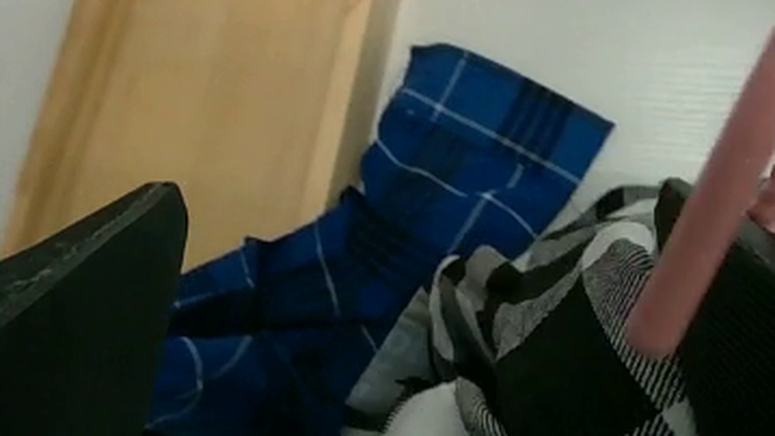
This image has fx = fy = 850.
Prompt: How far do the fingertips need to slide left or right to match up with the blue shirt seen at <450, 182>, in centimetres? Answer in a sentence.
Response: Taken left-right from the claw, the blue shirt seen at <450, 182> is located 2.6 cm to the right.

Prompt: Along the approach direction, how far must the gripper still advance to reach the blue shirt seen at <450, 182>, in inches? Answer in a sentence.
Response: The gripper's remaining advance to be level with the blue shirt seen at <450, 182> is 9.2 in.

